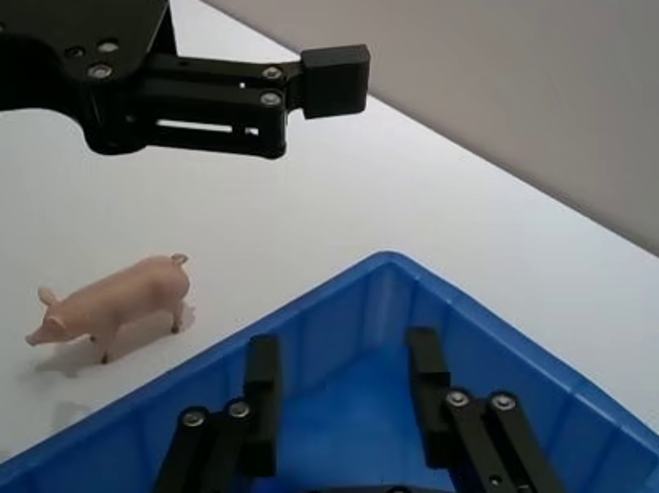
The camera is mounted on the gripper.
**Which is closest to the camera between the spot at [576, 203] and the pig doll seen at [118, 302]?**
It's the pig doll seen at [118, 302].

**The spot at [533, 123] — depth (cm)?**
Approximately 53.6 centimetres.

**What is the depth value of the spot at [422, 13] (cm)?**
Somewhere near 57.6 centimetres.

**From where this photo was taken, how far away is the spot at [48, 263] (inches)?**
Somewhere near 17.3 inches.

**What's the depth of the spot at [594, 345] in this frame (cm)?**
Looks like 41.8 centimetres.

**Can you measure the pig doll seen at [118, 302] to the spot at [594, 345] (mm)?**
approx 294 millimetres

